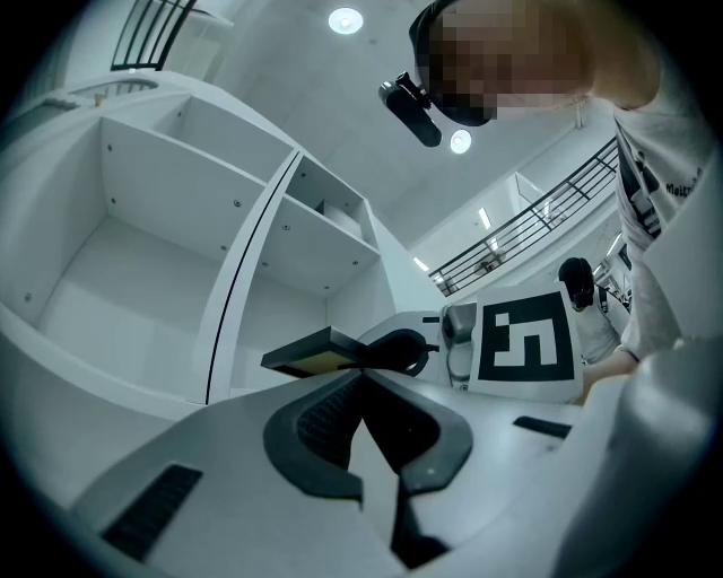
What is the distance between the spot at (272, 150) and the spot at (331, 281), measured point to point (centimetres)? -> 50.2cm
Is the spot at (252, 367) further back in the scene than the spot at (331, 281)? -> no
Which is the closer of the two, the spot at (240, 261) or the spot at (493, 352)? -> the spot at (493, 352)
